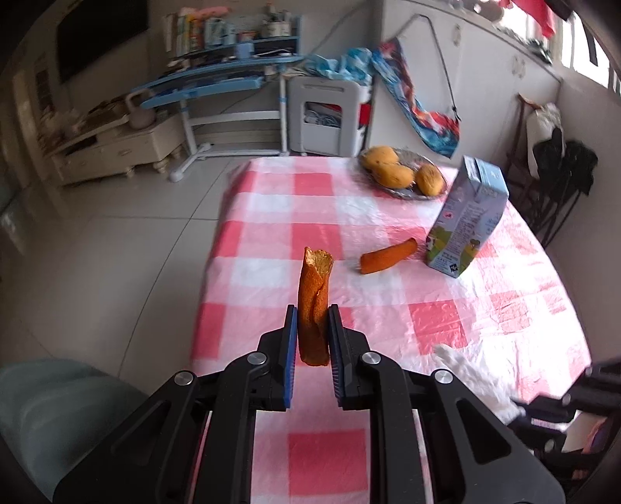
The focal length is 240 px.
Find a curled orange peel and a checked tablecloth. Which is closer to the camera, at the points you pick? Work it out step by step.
Curled orange peel: pixel (313, 295), depth ≈ 11.8 cm
Checked tablecloth: pixel (349, 216), depth ≈ 28.7 cm
Depths: 11.8 < 28.7
Answer: curled orange peel
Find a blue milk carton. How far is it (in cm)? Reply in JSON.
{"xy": [468, 216], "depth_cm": 18.4}
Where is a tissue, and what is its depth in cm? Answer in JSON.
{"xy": [470, 372], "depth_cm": 15.9}
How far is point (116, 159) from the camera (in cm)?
106.9
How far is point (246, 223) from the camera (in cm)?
27.1
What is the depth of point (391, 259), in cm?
22.9
